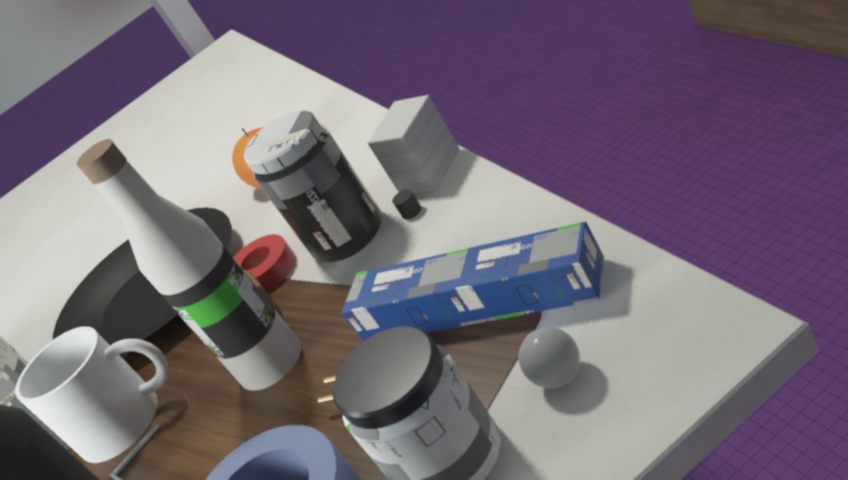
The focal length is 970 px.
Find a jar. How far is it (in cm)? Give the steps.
Location: (313, 186)
Edge pixels: (270, 123), (356, 252)
Span in pixels = √((356 - 270)² + (252 - 123)²) = 155 px
Real span ≈ 13.6 cm
Distance from the camera = focal length × real span / span in pixels = 970 × 13.6 / 155 = 85.1 cm
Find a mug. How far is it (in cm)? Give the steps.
Location: (94, 393)
Edge pixels: (52, 341), (146, 427)
Span in pixels = √((146 - 52)² + (427 - 341)²) = 127 px
Real span ≈ 11.3 cm
Distance from the camera = focal length × real span / span in pixels = 970 × 11.3 / 127 = 86.3 cm
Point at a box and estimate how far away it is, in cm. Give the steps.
Location: (480, 283)
Edge pixels: (345, 316), (604, 257)
Span in pixels = √((604 - 345)² + (316 - 257)²) = 266 px
Real span ≈ 20.2 cm
Distance from the camera = focal length × real span / span in pixels = 970 × 20.2 / 266 = 73.7 cm
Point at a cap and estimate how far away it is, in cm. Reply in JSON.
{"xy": [406, 204], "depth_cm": 86.7}
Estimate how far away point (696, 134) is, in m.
2.036
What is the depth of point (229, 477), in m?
0.650
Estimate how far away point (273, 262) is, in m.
0.893
